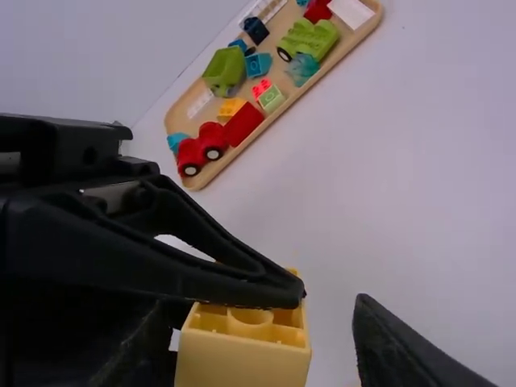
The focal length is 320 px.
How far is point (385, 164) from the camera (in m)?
0.32
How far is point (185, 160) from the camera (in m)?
0.49
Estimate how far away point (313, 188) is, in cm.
36.1
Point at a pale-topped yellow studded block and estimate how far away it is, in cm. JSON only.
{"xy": [231, 347], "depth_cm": 7.8}
